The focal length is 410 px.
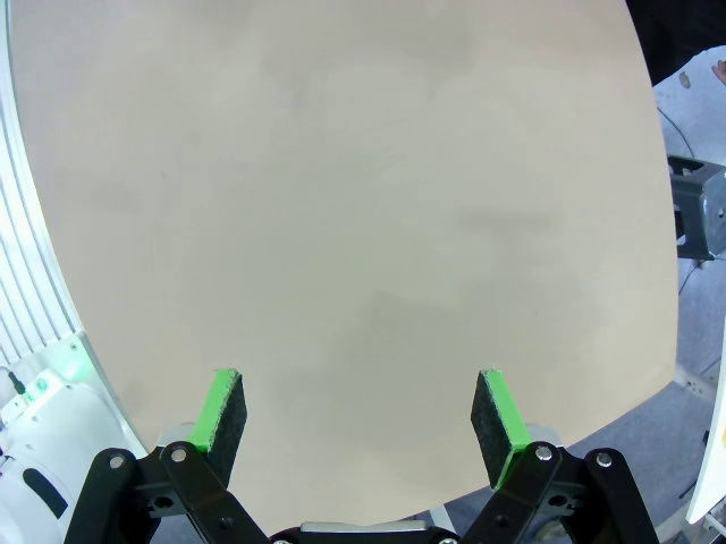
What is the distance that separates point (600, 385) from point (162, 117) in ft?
1.61

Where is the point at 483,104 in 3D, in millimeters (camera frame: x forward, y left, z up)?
(301, -97, 142)

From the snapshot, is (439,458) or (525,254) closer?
(525,254)

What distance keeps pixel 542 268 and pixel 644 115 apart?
0.20 m

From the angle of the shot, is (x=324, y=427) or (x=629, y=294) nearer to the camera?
(x=324, y=427)

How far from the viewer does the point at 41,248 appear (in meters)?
0.40

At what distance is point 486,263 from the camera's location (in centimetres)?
33.2

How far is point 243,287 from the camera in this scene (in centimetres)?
30.7

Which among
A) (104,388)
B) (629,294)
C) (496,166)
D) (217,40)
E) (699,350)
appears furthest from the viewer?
(699,350)

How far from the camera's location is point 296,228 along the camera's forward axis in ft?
0.99

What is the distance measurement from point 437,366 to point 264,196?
0.20 metres

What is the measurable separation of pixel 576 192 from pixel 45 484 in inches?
22.80

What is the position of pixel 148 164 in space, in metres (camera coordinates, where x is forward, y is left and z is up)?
(0.274, 0.164, 0.088)

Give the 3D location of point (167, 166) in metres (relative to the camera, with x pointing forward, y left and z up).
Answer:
(0.277, 0.148, 0.086)

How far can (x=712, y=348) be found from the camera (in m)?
1.51

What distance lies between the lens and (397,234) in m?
0.32

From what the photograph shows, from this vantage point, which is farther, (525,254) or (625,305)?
(625,305)

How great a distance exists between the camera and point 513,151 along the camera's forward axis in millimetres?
314

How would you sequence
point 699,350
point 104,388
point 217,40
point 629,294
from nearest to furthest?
point 217,40, point 629,294, point 104,388, point 699,350

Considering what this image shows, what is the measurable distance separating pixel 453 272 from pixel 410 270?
37 millimetres

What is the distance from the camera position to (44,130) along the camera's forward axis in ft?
0.82

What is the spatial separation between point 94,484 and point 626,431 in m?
2.06

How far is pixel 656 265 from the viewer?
0.37 meters
